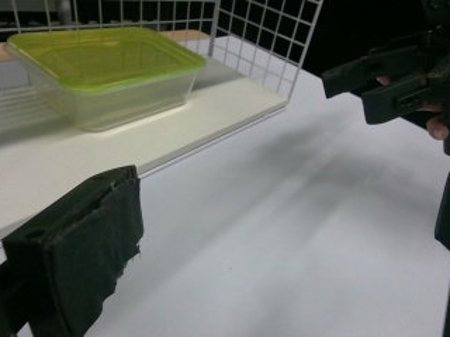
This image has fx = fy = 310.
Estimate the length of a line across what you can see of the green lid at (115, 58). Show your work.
Actual size ≈ 14.6 cm
Edges: (35, 63), (198, 54)
Size in the image = √((198 − 35)² + (63 − 54)²) = 163 px
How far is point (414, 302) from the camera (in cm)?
23.1
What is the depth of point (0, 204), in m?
0.19
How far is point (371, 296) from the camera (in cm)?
22.5
